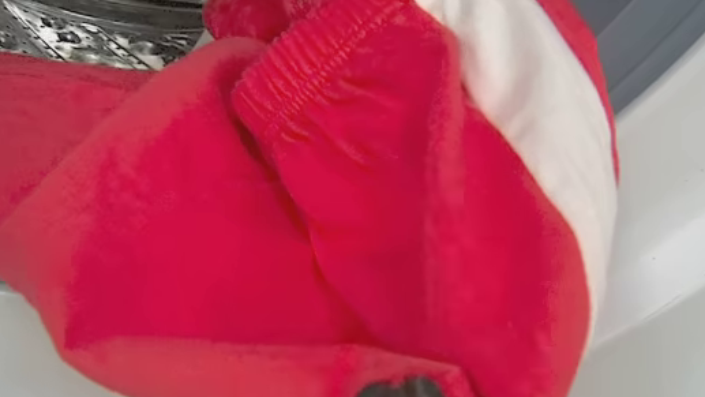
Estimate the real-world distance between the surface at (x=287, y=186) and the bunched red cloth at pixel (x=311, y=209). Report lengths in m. Approximately 0.009m.
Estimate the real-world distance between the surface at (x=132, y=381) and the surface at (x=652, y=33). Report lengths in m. Approximately 0.155m.
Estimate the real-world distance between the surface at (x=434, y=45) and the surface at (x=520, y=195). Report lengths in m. Approximately 0.044m.
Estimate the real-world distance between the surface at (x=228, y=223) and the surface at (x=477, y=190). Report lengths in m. Approximately 0.066m.
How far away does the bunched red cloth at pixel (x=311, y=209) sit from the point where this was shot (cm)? 16.2cm, roughly.
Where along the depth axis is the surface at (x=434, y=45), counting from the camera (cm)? The camera is 15.3cm from the surface at (x=434, y=45).
